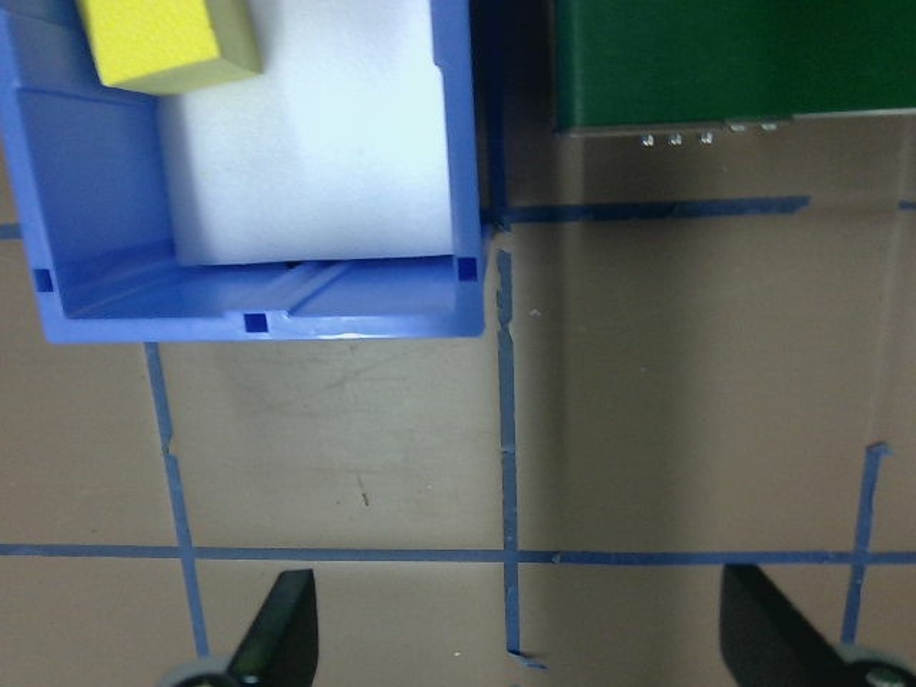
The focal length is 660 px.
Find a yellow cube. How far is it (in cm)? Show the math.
Location: (165, 43)
Edges: (90, 47), (256, 47)
Apparent span = 256 - 90 = 166 px
Actual span ~ 8.1 cm
Distance = focal length * actual span / apparent span = 660 * 8.1 / 166 = 32.2 cm
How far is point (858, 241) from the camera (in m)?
0.40
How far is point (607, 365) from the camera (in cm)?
43.0
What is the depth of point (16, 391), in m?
0.47
